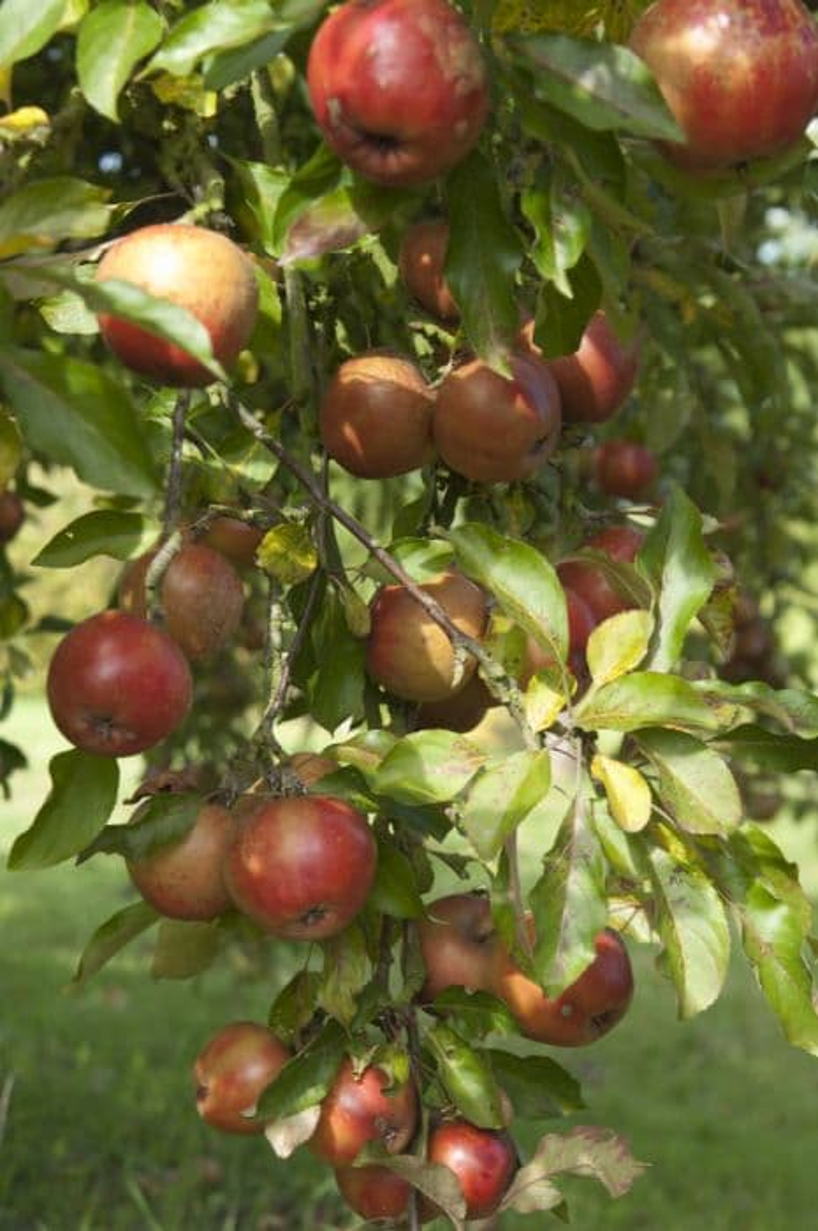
In reality, the ripe red apple seen at (x=187, y=287) is 6.9 cm wide.
The span of the yellowing leaf seen at (x=623, y=792) along its longest direction is 3.7 cm.
The estimated length of the green leaf seen at (x=482, y=259) is 9.3 cm.
